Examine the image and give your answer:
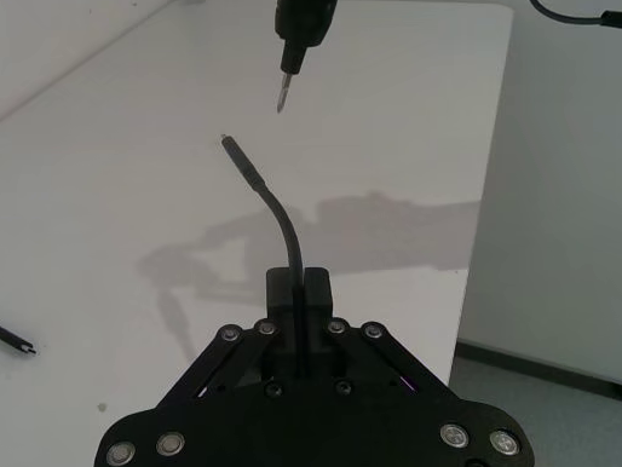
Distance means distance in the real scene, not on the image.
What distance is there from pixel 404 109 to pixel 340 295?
0.868ft

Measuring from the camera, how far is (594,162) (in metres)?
0.760

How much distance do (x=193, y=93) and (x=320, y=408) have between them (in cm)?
50.8

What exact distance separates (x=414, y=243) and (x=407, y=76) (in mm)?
282

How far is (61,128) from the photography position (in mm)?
502

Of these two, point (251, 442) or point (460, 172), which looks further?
point (460, 172)

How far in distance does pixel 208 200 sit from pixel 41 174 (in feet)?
0.570

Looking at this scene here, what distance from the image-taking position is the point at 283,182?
1.362 ft

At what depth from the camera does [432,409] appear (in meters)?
0.111

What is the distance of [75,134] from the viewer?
492 mm

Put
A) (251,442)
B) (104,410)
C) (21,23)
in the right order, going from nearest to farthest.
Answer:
(251,442) → (104,410) → (21,23)

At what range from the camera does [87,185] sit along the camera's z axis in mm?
420

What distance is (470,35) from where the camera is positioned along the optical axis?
637 mm

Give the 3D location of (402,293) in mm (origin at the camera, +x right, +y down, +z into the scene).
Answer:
(60, 40, 317)

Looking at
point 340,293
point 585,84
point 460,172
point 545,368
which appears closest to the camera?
point 340,293

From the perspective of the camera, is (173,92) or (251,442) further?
(173,92)

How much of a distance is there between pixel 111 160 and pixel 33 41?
0.237 meters

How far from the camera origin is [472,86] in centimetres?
53.4

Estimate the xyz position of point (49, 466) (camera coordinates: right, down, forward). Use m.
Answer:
(-0.136, 0.121, 0.232)

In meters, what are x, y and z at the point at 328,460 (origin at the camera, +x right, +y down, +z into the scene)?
(0.004, 0.049, 0.100)

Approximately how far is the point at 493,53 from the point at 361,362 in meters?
0.553

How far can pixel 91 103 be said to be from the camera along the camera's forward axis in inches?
21.48
